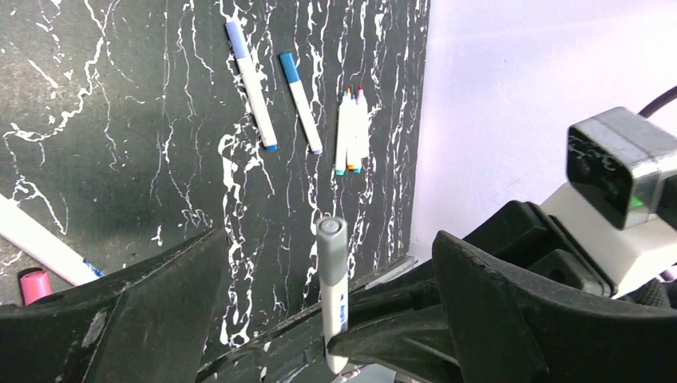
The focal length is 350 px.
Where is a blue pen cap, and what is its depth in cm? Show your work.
Position in the image: (287, 56)
Endpoints: (285, 53), (294, 81)
Apparent span = √((294 - 285)² + (81 - 53)²) = 29 px
Physical span ≈ 3.0 cm
Distance = focal length × physical span / apparent span = 350 × 3.0 / 29 = 36.2 cm
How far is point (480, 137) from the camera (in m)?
0.73
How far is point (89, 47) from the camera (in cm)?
21.2
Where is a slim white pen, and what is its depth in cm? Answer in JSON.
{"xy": [21, 230], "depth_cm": 18.5}
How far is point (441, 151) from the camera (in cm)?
77.0
